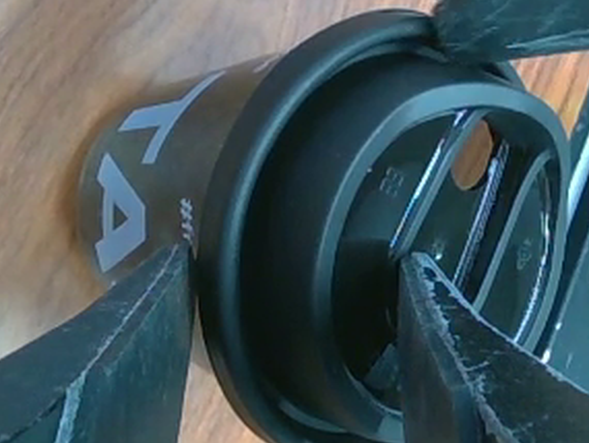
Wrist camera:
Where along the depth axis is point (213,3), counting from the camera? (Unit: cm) 23.4
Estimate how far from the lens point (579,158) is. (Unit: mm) 363
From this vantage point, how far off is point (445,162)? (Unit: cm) 14.2
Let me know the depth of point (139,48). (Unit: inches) 8.7
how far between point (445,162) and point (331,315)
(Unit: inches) 1.3
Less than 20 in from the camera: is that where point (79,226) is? yes
